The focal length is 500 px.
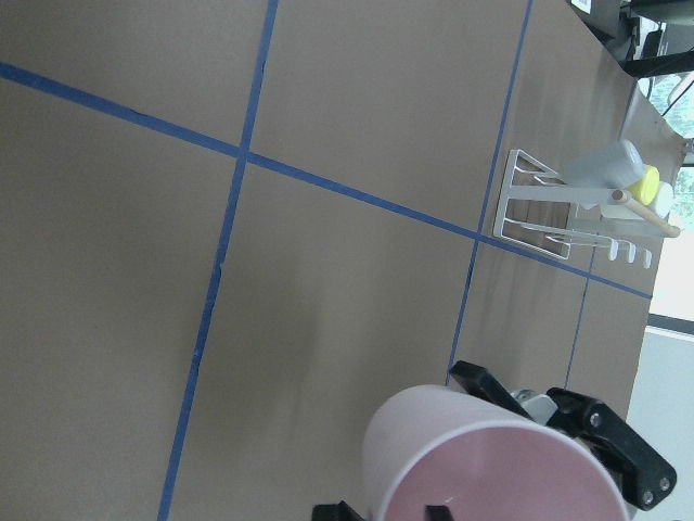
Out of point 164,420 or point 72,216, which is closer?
point 72,216

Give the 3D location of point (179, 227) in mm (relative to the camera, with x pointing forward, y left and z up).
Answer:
(430, 143, 31)

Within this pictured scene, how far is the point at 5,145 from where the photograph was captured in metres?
0.342

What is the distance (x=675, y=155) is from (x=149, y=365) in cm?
130.9

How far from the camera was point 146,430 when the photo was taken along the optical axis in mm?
436

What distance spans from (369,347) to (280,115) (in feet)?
0.944

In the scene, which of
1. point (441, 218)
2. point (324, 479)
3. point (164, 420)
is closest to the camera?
point (164, 420)

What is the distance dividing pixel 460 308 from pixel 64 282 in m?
0.509

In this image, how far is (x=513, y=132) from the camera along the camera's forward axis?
2.452ft

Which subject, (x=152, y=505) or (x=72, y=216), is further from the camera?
(x=152, y=505)

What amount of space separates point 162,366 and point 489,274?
0.499 meters

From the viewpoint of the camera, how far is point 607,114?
94.9 centimetres

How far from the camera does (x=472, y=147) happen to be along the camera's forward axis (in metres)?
0.686

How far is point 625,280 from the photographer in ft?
3.692

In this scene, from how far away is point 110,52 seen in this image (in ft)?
1.233

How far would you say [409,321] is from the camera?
649 mm

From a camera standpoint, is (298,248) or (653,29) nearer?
(298,248)

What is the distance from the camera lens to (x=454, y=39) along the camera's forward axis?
24.86 inches

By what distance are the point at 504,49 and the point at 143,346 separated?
1.986ft

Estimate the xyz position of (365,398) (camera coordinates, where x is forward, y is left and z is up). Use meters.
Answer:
(0.615, -0.022, -0.165)

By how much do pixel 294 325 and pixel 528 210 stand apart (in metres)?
0.468

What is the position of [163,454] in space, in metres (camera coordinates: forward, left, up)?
(0.449, 0.164, -0.170)

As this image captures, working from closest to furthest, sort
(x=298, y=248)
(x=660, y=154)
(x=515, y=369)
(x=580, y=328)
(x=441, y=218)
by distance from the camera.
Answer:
(x=298, y=248) < (x=441, y=218) < (x=515, y=369) < (x=580, y=328) < (x=660, y=154)
